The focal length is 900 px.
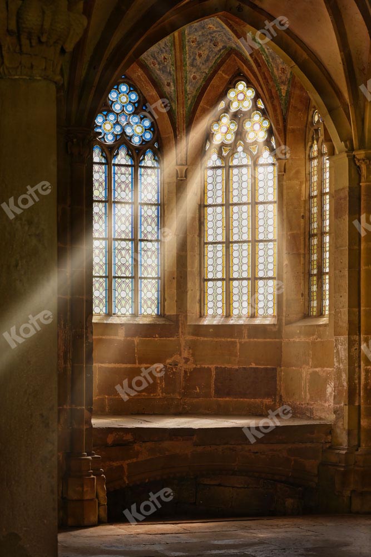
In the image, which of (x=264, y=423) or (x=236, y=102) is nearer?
(x=264, y=423)

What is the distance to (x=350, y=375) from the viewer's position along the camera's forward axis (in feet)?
40.2

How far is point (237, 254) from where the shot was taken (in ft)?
50.9

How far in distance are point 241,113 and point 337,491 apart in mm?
6887

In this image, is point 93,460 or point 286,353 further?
point 286,353

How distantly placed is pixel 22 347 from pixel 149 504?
304 inches

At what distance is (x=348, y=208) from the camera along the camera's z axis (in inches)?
489

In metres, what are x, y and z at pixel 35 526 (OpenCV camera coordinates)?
(-0.91, 1.51, 5.50)

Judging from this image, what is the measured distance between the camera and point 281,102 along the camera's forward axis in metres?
15.1

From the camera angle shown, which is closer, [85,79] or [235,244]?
[85,79]

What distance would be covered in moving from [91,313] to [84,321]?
0.64ft

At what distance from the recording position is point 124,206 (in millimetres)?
15539

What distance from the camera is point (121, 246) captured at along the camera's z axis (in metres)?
15.5

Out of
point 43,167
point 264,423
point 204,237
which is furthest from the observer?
point 204,237

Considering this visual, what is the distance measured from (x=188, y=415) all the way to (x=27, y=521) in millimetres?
9212

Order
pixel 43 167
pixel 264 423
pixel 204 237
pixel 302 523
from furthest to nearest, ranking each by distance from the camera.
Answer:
1. pixel 204 237
2. pixel 264 423
3. pixel 302 523
4. pixel 43 167

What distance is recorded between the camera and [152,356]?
593 inches

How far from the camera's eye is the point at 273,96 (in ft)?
49.5

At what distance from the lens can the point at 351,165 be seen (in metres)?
12.5

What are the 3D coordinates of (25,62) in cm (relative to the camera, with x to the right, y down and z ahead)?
(-102, -137, 571)

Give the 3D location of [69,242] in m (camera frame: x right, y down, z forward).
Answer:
(-1.46, -0.46, 11.33)

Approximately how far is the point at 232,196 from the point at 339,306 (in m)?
3.90

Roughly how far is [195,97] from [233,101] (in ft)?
2.19
